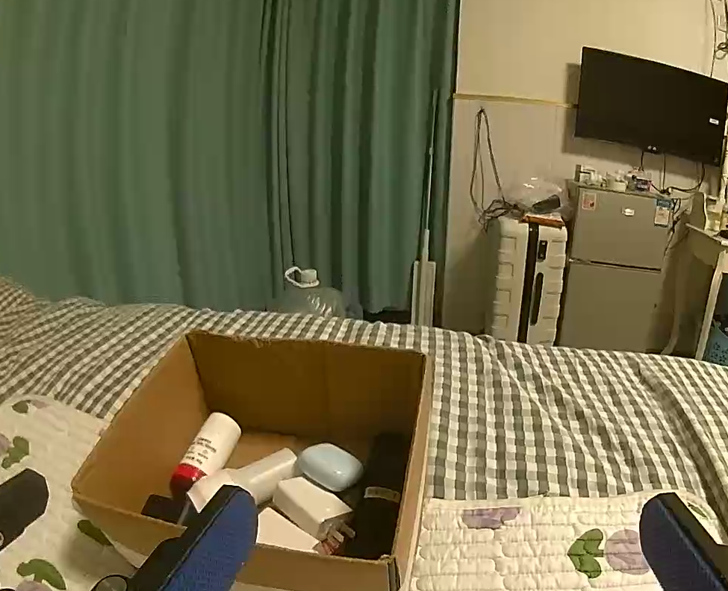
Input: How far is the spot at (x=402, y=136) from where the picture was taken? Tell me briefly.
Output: Depth: 217 cm.
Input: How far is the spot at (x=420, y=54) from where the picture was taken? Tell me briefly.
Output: Depth: 200 cm.
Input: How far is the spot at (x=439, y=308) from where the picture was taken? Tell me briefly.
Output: Depth: 233 cm.
